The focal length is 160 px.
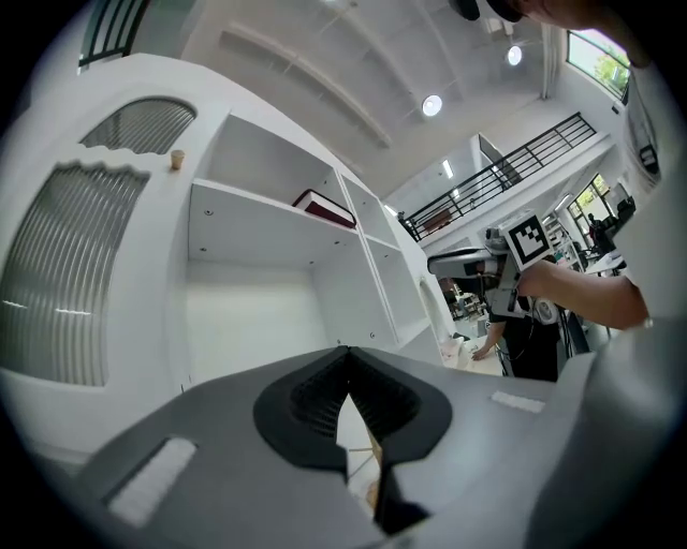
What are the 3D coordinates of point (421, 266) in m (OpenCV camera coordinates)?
(0.885, -0.072, 1.796)

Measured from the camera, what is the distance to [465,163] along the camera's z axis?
14.029ft

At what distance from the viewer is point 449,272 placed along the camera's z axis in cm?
23.9

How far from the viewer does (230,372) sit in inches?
11.04

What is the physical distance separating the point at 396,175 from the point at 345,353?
210.18 inches

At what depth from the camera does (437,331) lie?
1346 mm

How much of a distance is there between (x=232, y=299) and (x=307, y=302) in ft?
0.744

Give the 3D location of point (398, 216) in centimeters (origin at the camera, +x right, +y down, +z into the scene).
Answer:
(174.2, -186.9, 502.9)

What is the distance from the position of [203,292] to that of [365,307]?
0.404 m

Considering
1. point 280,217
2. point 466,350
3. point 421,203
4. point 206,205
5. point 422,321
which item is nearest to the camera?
point 206,205

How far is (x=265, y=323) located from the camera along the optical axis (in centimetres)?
39.2

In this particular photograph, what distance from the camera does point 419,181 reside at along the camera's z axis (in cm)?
472.4

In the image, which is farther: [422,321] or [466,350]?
[466,350]

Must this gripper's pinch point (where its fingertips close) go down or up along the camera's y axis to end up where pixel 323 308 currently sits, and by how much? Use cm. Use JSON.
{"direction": "down", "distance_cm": 6.5}

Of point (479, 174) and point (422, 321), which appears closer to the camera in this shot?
point (422, 321)

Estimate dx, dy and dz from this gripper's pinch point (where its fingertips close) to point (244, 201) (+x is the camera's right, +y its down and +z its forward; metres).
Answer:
(-0.177, -0.173, 0.121)

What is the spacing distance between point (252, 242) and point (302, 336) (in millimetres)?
292

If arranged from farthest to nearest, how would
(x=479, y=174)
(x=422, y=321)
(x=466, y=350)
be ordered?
1. (x=479, y=174)
2. (x=466, y=350)
3. (x=422, y=321)

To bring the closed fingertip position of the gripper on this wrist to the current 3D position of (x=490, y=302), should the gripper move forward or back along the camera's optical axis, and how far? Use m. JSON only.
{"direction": "forward", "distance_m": 0.101}

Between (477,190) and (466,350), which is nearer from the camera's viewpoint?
(466,350)

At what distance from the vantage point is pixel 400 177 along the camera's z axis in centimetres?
428.2

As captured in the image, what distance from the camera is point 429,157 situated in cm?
389.0

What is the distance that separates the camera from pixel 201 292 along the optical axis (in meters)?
0.304

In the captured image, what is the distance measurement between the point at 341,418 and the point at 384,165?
5335 millimetres

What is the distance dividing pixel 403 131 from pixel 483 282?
5.232 m

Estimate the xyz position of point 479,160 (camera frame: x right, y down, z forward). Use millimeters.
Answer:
(4832, -4084, 4145)

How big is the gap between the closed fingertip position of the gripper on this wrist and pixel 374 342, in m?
0.315
